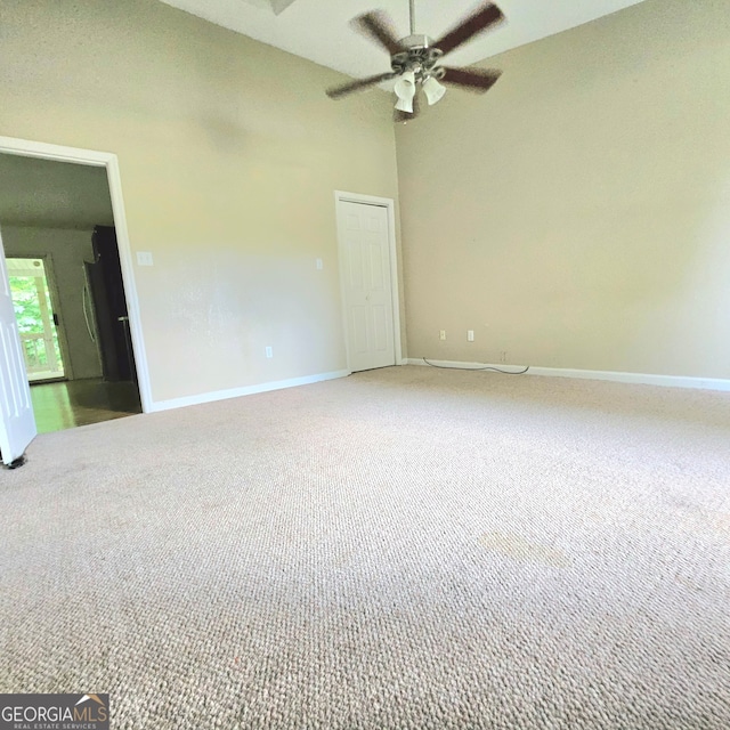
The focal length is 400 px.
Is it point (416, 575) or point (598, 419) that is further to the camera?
point (598, 419)

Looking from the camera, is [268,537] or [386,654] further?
[268,537]

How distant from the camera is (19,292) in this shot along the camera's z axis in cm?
684

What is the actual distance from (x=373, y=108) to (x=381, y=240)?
1.51m

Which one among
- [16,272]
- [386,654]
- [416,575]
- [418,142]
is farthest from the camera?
[16,272]

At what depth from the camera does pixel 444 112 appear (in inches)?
179

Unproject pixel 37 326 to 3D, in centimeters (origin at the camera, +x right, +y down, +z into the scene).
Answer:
(-570, -66, 693)

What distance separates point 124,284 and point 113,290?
3362mm

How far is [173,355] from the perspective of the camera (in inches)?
139

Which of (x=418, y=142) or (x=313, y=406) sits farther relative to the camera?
(x=418, y=142)

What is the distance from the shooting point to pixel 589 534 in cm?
134

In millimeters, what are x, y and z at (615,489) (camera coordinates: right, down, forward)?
(1031, 514, 1641)

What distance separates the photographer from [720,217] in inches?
124

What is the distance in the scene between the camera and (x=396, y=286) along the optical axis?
206 inches

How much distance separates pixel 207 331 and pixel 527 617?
11.2 feet

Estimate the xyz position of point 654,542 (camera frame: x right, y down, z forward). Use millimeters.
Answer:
(928, 569, 1278)

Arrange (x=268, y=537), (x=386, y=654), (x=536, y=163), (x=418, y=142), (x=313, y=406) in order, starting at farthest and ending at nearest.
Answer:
1. (x=418, y=142)
2. (x=536, y=163)
3. (x=313, y=406)
4. (x=268, y=537)
5. (x=386, y=654)

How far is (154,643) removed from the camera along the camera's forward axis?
0.97 m

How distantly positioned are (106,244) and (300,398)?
450 centimetres

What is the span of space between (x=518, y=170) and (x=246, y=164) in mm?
2744

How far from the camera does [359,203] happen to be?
484 cm

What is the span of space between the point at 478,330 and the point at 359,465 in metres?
3.13

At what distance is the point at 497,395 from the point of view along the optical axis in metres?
3.42
